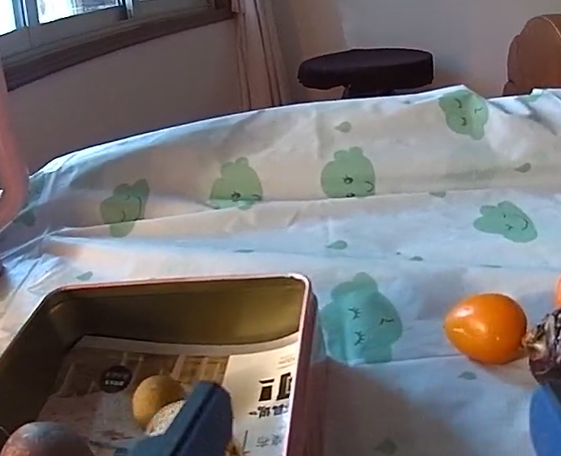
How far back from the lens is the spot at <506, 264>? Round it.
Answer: 29 cm or so.
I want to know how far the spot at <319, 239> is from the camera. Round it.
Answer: That's 35 cm.
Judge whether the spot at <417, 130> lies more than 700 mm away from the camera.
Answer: Nope
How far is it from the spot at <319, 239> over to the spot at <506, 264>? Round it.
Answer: Close to 13 cm.
